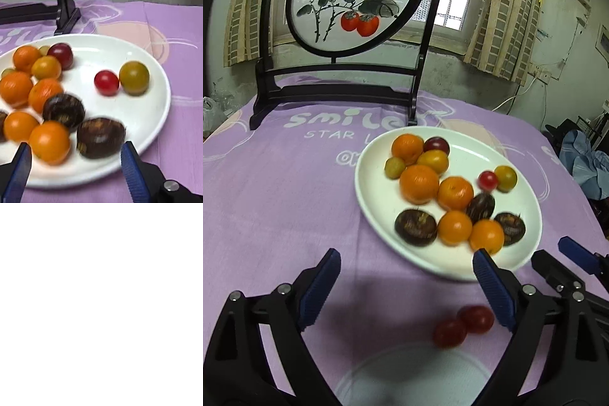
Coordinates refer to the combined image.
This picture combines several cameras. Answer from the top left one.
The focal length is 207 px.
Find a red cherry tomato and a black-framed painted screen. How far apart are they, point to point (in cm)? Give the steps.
Red cherry tomato: pixel (106, 82), depth ≈ 23.9 cm
Black-framed painted screen: pixel (0, 10), depth ≈ 43.4 cm
Offset across the image ≈ 28.5 cm
Depth offset = 43.4 - 23.9 = 19.5 cm
Straight-line distance = √(offset across the image² + depth offset²) = √(28.5² + 19.5²) = 34.5 cm
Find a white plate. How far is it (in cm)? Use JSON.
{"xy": [151, 110], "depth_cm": 21.2}
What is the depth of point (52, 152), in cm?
16.9
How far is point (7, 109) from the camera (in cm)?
25.6
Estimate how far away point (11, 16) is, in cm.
43.8
